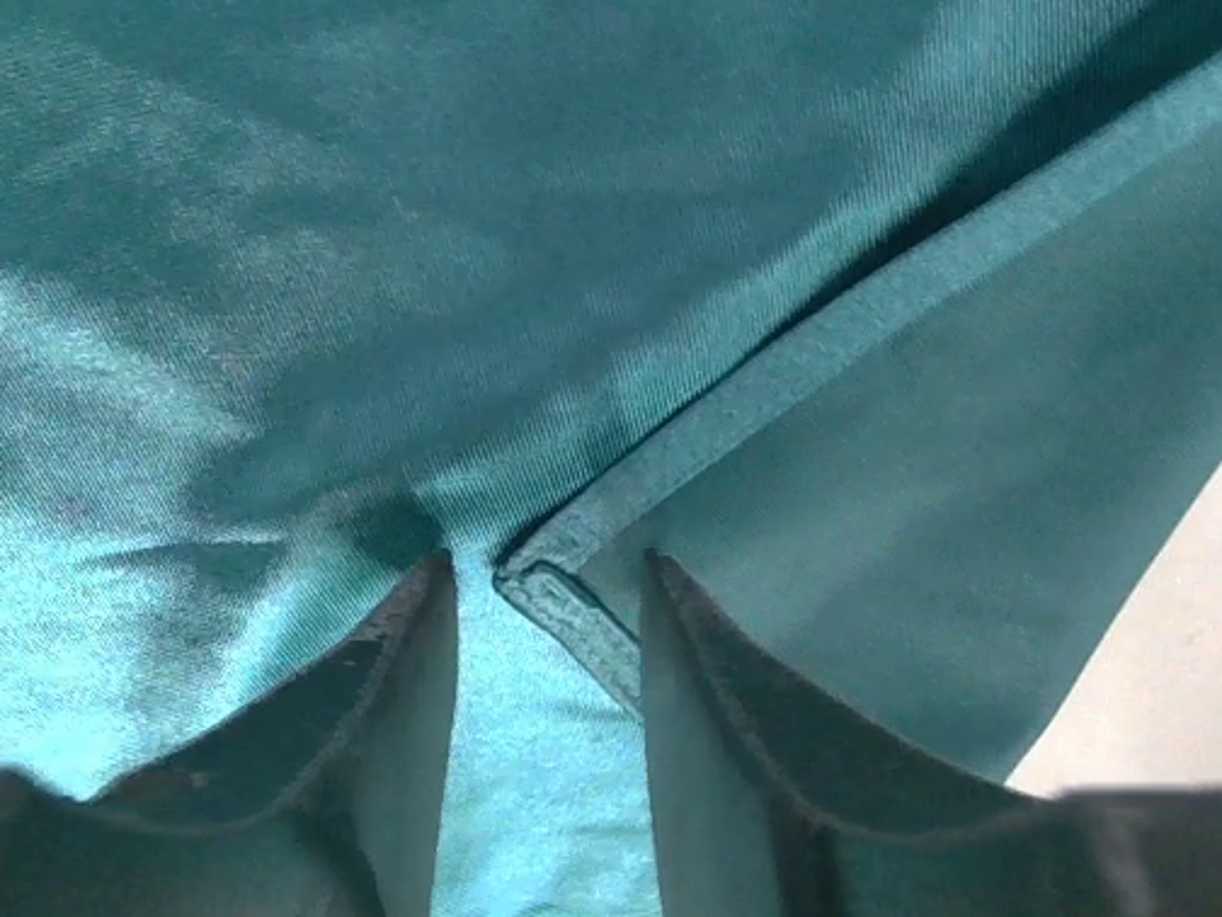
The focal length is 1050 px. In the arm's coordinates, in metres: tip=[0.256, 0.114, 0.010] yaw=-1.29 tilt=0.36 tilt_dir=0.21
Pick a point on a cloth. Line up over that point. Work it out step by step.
Cloth: at (158, 241)
Going straight down, the gripper lands at: (545, 574)
Offset right in the image ≈ -0.046 m
Offset up in the image ≈ 0.050 m
Image right, in the arm's axes = (cos(yaw), sin(yaw)) = (cos(-1.29), sin(-1.29)) = (0.277, -0.961)
Image up, in the arm's axes = (-sin(yaw), cos(yaw)) = (0.961, 0.277)
Move = offset right · image right + offset up · image up = -0.046 · (0.277, -0.961) + 0.050 · (0.961, 0.277) = (0.035, 0.058) m
New position = tip + move = (0.256, 0.114) + (0.035, 0.058) = (0.291, 0.172) m
Length of the move = √(0.035² + 0.058²) = 0.068 m
Lined up to begin with (within 0.02 m)? 0.068 ≥ 0.02, so no
